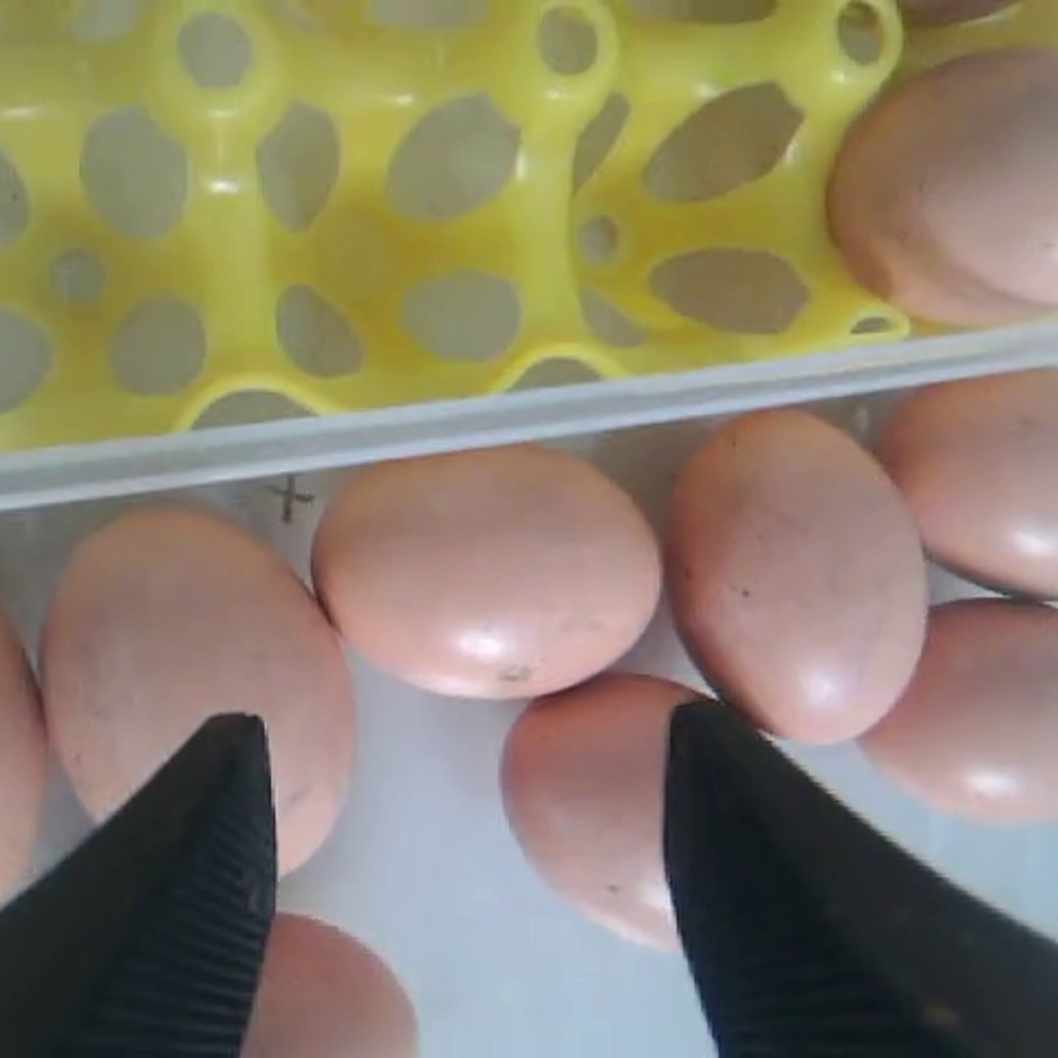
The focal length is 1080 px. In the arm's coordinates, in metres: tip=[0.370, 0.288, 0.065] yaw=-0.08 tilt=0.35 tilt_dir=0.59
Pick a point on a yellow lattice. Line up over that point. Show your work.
Yellow lattice: pixel (644, 236)
Spot straight below the gripper: (373, 665)
Offset right in the picture ≈ 0.056 m
Offset up in the picture ≈ 0.068 m
Picture right, in the arm's axes = (cos(yaw), sin(yaw)) = (cos(-0.08), sin(-0.08)) = (0.997, -0.080)
Picture up, in the arm's axes = (-sin(yaw), cos(yaw)) = (0.080, 0.997)
Move = offset right × picture right + offset up × picture up = 0.056 × (0.997, -0.080) + 0.068 × (0.080, 0.997) = (0.061, 0.063) m
Target = tip + move = (0.370, 0.288) + (0.061, 0.063) = (0.431, 0.351) m
Distance to move = √(0.061² + 0.063²) = 0.088 m
Lined up before the move (within 0.02 m)? 0.088 ≥ 0.02, so no
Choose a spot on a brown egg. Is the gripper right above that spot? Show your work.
Brown egg: pixel (497, 571)
Spot straight below the gripper: (373, 665)
Offset right in the picture ≈ 0.019 m
Offset up in the picture ≈ 0.015 m
Picture right, in the arm's axes = (cos(yaw), sin(yaw)) = (cos(-0.08), sin(-0.08)) = (0.997, -0.080)
Picture up, in the arm's axes = (-sin(yaw), cos(yaw)) = (0.080, 0.997)
Move = offset right × picture right + offset up × picture up = 0.019 × (0.997, -0.080) + 0.015 × (0.080, 0.997) = (0.020, 0.013) m
Target = tip + move = (0.370, 0.288) + (0.020, 0.013) = (0.390, 0.301) m
Distance to move = √(0.020² + 0.013²) = 0.024 m
Lined up (within 0.02 m)? 0.024 ≥ 0.02, so no
